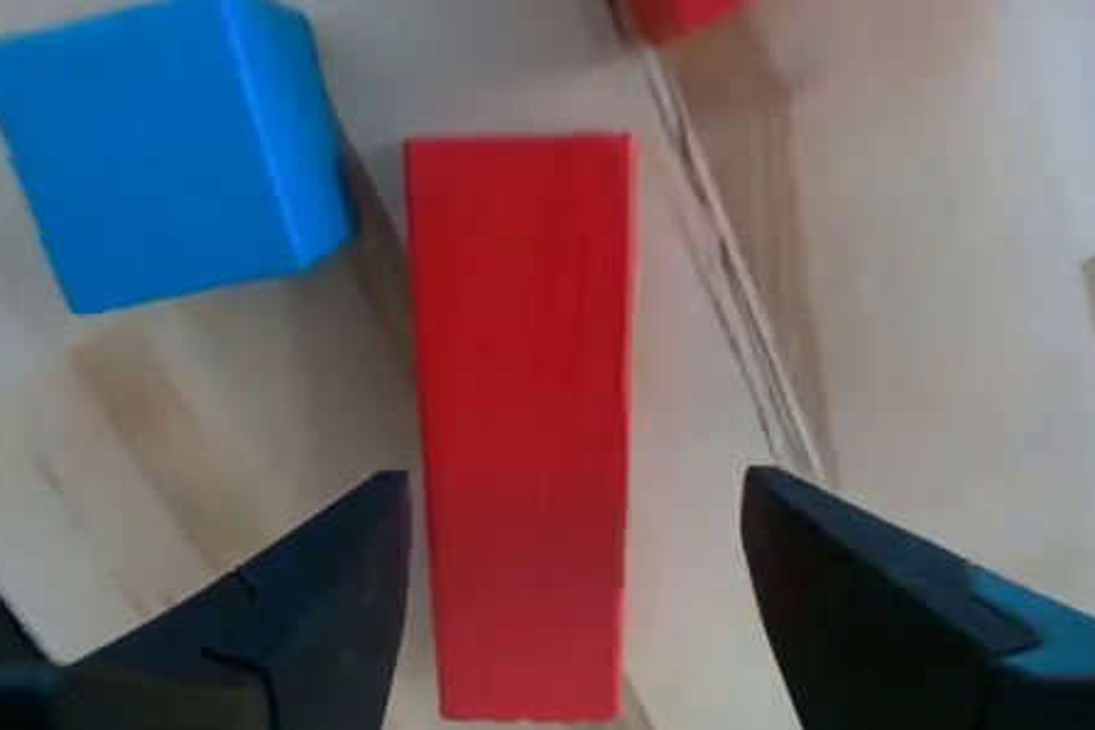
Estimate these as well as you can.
The side of the image the red bar must move toward to reach the blue cube located at (x=162, y=143) is the left.
Toward the blue cube located at (x=162, y=143), the red bar must move in the image in this vertical direction: up.
